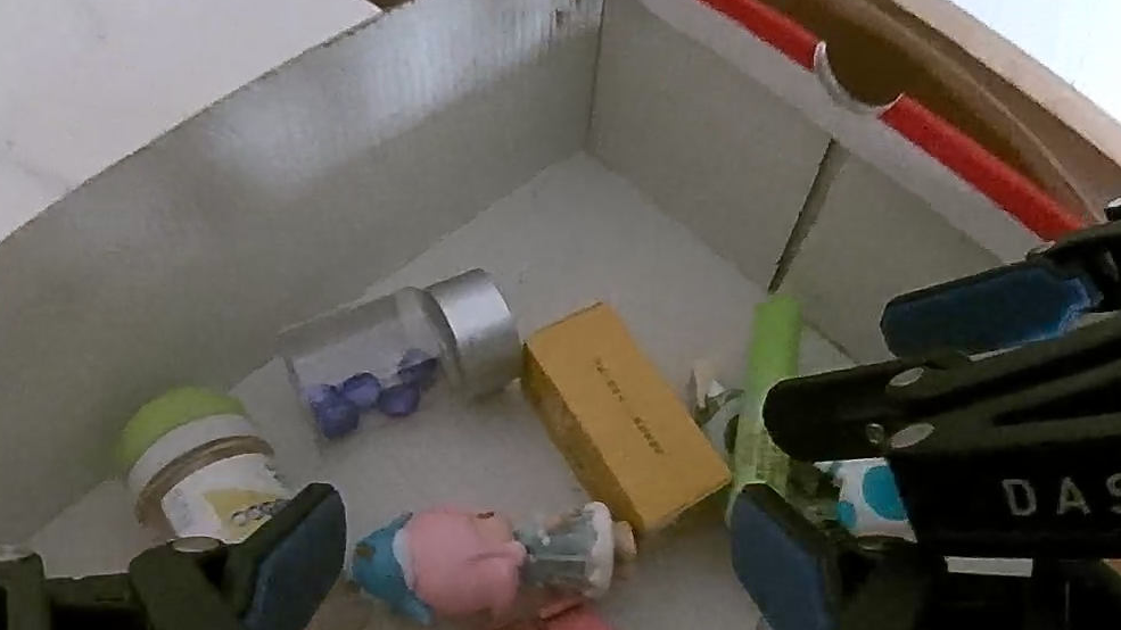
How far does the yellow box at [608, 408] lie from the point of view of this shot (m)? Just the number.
0.247
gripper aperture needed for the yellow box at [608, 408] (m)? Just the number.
0.039
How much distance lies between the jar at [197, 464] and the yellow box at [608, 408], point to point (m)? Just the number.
0.117
